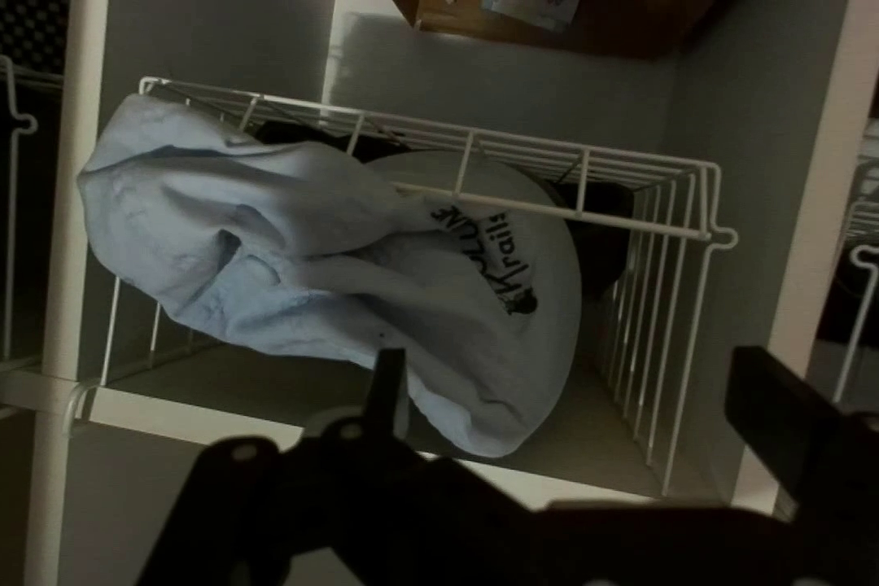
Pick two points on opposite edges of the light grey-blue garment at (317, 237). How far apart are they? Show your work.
Actual size ~ 22.1 cm
Opposite edges: (100, 141), (572, 351)
Apparent size = sqrt((572 - 100)**2 + (351 - 141)**2) = 517 px
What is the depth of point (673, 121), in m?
0.516
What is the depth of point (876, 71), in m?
0.252
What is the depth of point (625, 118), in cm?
54.5
